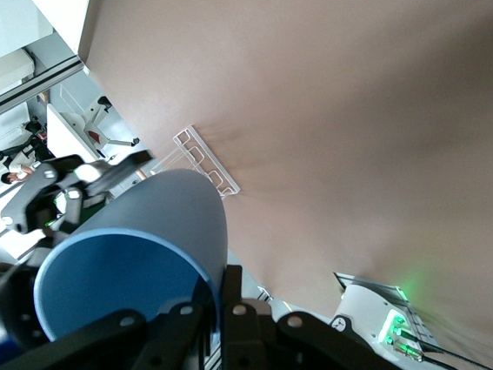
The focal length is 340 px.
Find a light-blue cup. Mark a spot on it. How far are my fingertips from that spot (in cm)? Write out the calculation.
Where the fingertips would meet: pixel (223, 285), depth ~ 16.4 cm
Light-blue cup: pixel (140, 257), depth ~ 20.4 cm
Ahead = object depth - fingertip depth = 20.4 - 16.4 = 4.0 cm
Right of the fingertips ~ -5.3 cm
Down from the fingertips ~ -0.2 cm
Straight-line distance = sqrt(ahead**2 + right**2 + down**2) = sqrt(4.0**2 + (-5.3)**2 + (-0.2)**2) = 6.6 cm
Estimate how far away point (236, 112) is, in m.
0.710
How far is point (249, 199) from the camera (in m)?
0.939
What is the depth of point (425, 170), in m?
0.480
